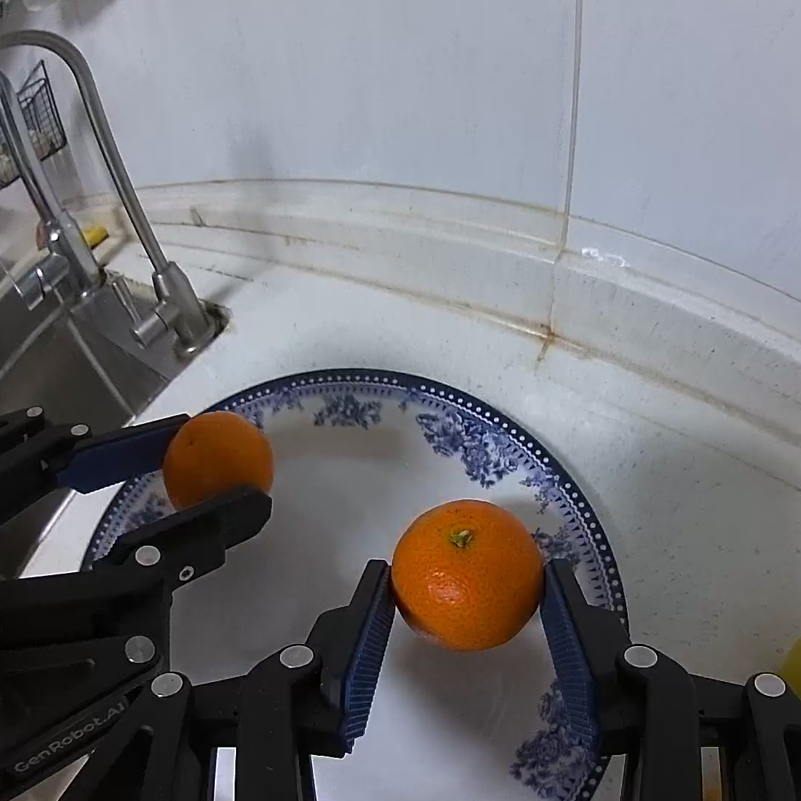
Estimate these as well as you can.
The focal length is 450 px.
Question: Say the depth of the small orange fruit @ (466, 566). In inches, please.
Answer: I'd estimate 4.0 in.

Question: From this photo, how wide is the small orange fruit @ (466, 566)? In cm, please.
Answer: Just about 3.7 cm.

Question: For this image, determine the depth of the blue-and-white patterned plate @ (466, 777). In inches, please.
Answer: Close to 4.3 in.

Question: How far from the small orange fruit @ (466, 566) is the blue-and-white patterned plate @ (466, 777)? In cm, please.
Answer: Approximately 7.1 cm.

